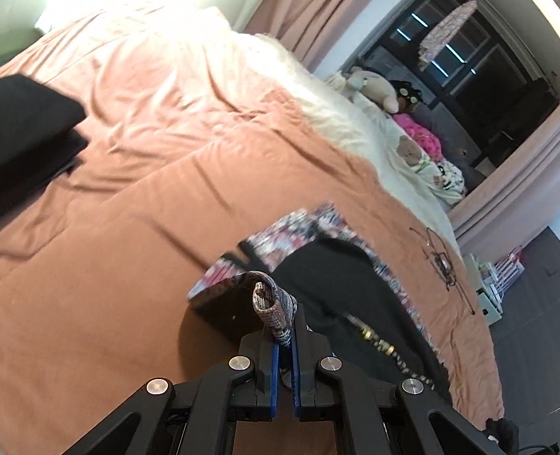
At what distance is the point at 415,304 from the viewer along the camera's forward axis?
0.540 m

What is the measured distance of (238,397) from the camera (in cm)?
6.7

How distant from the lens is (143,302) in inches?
9.16

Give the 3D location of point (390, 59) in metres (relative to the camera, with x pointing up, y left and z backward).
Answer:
(1.448, -0.935, -1.799)

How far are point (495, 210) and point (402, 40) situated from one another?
1568mm

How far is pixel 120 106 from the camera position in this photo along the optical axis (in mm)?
375

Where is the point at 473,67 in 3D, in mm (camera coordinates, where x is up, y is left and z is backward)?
(1441, -1689, -1557)

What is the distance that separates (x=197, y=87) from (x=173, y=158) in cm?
24.7

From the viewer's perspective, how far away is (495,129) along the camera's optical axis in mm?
1734

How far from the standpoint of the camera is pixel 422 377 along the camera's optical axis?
1.150ft

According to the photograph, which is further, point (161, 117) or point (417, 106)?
point (417, 106)

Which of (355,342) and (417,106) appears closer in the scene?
(355,342)

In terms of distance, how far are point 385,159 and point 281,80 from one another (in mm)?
614

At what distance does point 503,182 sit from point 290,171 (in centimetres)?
148.6

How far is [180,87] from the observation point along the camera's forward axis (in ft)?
1.595

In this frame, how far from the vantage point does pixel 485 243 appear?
4.699ft

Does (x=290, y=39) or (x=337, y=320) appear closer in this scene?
(x=337, y=320)
